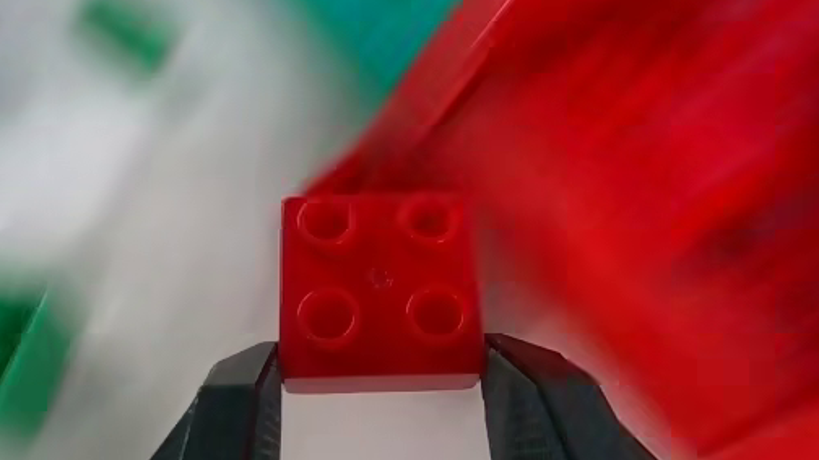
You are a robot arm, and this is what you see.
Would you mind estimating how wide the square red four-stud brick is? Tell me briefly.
Something like 30 millimeters.
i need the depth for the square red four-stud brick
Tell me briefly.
97 millimeters or so.
